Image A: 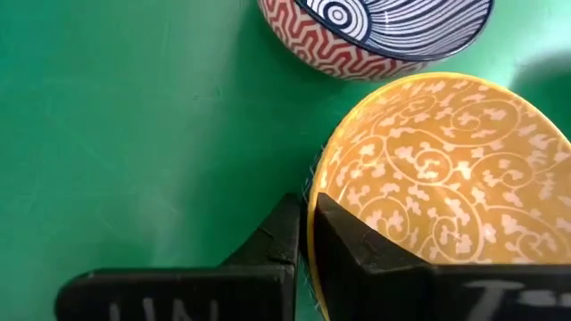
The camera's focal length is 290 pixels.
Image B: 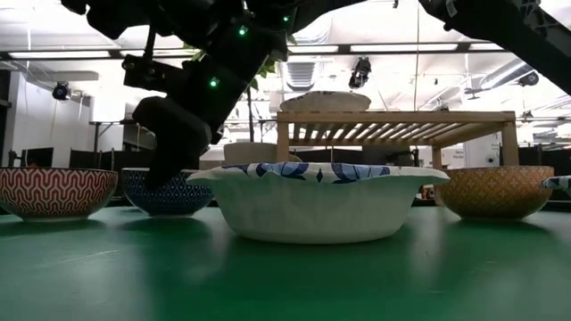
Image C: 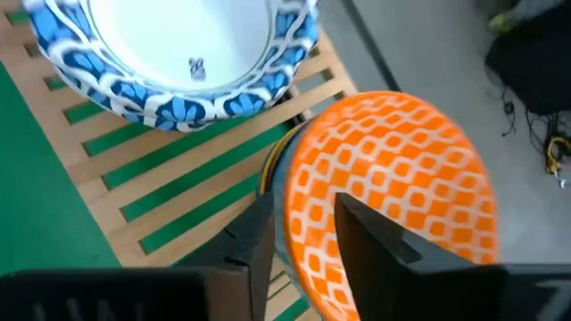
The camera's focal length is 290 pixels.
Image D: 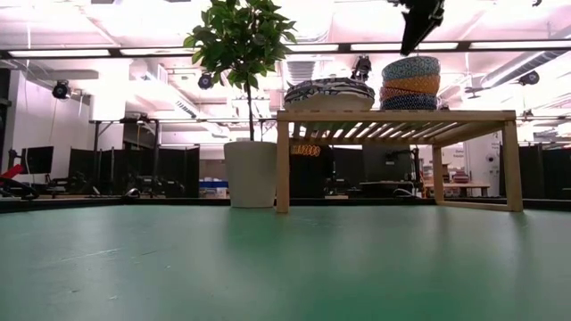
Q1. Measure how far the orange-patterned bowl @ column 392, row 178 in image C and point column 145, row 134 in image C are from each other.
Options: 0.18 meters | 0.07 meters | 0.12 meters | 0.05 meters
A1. 0.18 meters

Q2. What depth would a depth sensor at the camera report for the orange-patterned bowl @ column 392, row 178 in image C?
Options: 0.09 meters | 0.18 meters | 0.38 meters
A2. 0.18 meters

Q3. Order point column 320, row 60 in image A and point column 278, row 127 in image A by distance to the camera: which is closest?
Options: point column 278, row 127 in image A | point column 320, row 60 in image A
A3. point column 320, row 60 in image A

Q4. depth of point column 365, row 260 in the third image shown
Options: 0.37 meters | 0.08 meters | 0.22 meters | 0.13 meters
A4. 0.08 meters

